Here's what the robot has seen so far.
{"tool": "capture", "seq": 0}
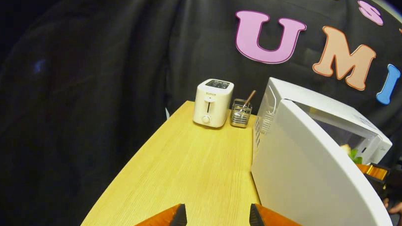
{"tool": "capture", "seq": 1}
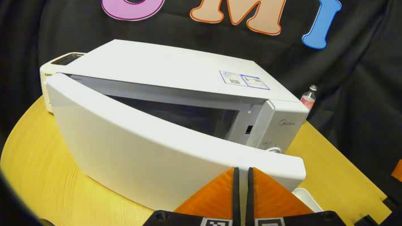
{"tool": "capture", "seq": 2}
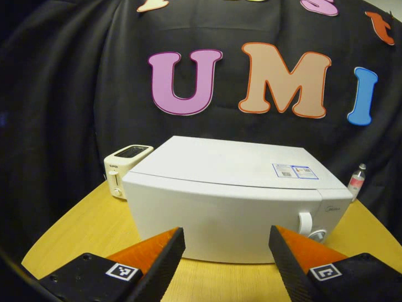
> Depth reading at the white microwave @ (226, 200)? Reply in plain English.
Roughly 24.2 centimeters from the viewpoint.
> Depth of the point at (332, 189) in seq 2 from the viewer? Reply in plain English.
Depth: 22.9 centimeters.
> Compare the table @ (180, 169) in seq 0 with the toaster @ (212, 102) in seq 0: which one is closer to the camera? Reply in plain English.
Closer: the table
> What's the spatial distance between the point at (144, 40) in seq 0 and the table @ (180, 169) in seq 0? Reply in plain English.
Approximately 60.8 centimeters.
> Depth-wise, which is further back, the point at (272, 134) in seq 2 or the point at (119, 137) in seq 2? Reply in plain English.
That would be the point at (119, 137) in seq 2.
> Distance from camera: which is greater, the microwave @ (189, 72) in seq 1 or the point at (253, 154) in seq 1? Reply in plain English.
The microwave @ (189, 72) in seq 1 is further.
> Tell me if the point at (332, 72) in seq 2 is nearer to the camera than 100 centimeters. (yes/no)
yes
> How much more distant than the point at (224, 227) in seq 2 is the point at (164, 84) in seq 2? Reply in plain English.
I'd say 40.8 centimeters.
